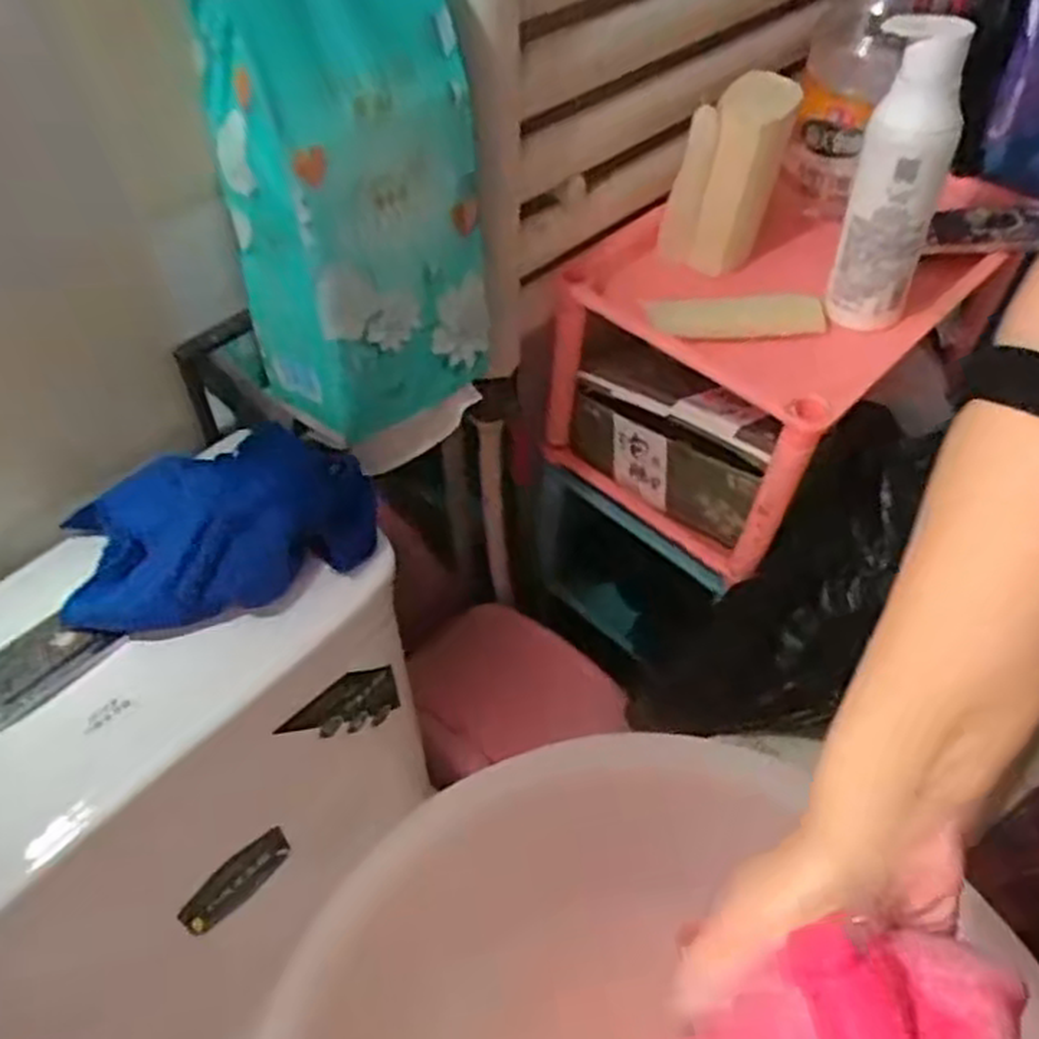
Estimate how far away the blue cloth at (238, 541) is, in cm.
51.8
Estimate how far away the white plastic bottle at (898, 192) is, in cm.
65.9
